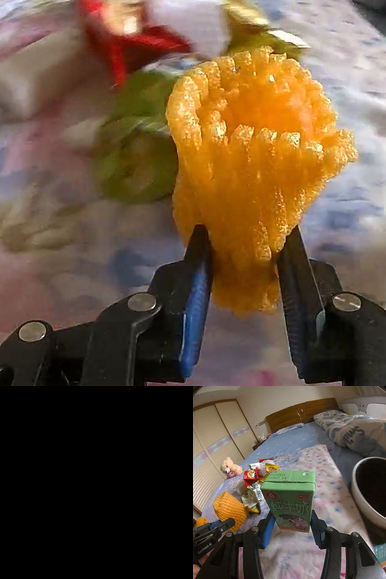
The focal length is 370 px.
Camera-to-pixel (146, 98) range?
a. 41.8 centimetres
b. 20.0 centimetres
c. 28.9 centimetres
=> b
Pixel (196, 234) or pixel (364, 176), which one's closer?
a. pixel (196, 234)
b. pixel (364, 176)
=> a
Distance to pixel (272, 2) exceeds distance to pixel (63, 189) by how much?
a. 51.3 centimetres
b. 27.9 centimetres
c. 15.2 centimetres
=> c
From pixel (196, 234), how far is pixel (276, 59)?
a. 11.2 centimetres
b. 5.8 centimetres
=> b
